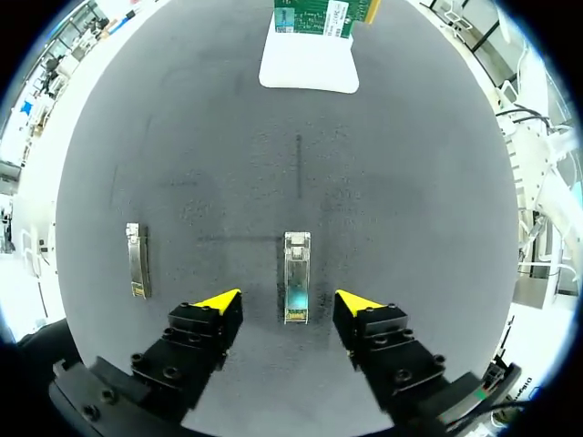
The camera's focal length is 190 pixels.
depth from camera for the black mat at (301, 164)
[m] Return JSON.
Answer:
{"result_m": 0.119}
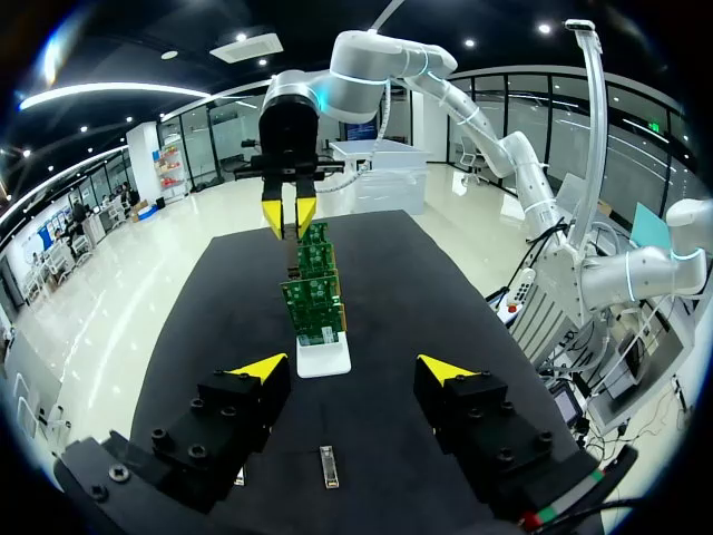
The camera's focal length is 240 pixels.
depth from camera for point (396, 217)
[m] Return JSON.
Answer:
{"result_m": 0.769}
